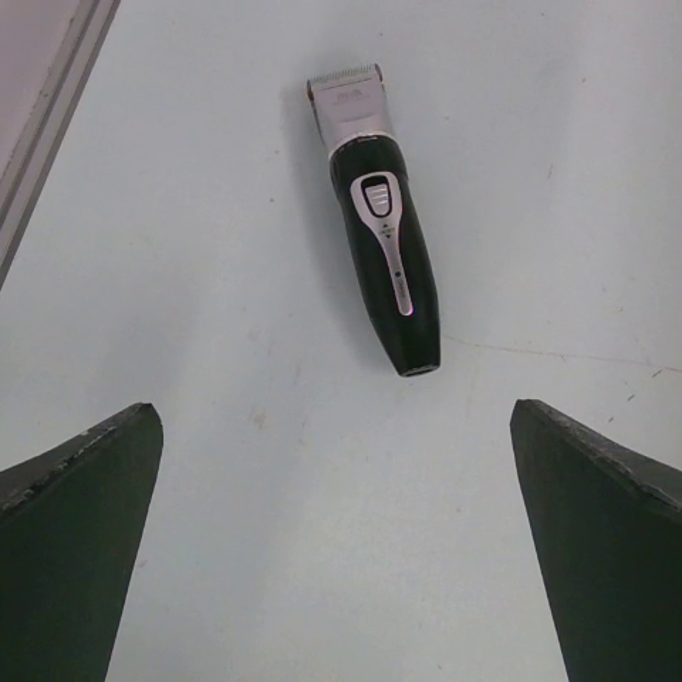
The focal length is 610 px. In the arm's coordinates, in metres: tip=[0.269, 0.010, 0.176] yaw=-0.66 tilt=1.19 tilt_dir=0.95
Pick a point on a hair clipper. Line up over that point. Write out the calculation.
Hair clipper: at (382, 228)
Spot straight below the gripper: (365, 483)
Error right in the image: about 0.012 m
Error up in the image: about 0.120 m
Image right, in the arm's axes = (cos(yaw), sin(yaw)) = (cos(-0.66), sin(-0.66)) = (0.790, -0.613)
Image up, in the arm's axes = (-sin(yaw), cos(yaw)) = (0.613, 0.790)
Move = error right * image right + error up * image up = 0.012 * (0.790, -0.613) + 0.120 * (0.613, 0.790) = (0.083, 0.087) m
Goal = tip + move = (0.269, 0.010) + (0.083, 0.087) = (0.352, 0.097) m
Length of the move = sqrt(0.083^2 + 0.087^2) = 0.120 m
Lined up before moving (within 0.02 m)? 0.120 >= 0.02, so no
